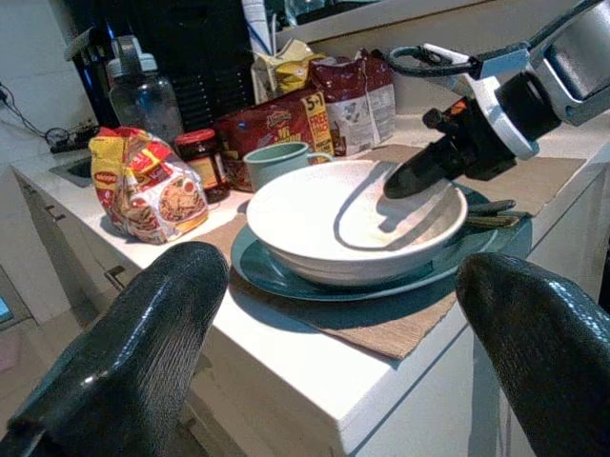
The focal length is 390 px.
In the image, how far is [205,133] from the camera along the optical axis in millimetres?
581

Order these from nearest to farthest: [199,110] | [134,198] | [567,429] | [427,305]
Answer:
[567,429], [427,305], [134,198], [199,110]

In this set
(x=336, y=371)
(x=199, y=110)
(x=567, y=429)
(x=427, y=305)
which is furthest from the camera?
(x=199, y=110)

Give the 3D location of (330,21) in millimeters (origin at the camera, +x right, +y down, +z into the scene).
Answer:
(43, -413, 767)

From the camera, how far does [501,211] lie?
32.8 cm

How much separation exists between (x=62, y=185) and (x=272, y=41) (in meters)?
0.600

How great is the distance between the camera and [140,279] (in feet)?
0.247

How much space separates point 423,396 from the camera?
1.055 ft

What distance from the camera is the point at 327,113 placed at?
2.177 feet

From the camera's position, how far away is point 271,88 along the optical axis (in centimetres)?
75.4

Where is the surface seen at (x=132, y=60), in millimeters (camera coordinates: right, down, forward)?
(-247, -238, 544)

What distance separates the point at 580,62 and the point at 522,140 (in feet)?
0.176

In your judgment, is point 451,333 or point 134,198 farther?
point 134,198

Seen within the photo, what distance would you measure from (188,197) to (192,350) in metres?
0.454

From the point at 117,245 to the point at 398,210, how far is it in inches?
14.93

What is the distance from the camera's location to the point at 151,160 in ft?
1.567

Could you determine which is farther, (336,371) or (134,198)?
(134,198)

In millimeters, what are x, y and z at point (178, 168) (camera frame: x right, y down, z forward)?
(-171, -80, 511)

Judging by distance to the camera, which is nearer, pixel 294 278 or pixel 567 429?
pixel 567 429

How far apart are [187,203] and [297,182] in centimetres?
20.2

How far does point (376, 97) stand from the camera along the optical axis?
27.78 inches

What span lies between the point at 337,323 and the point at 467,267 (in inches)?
7.77

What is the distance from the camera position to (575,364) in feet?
0.208
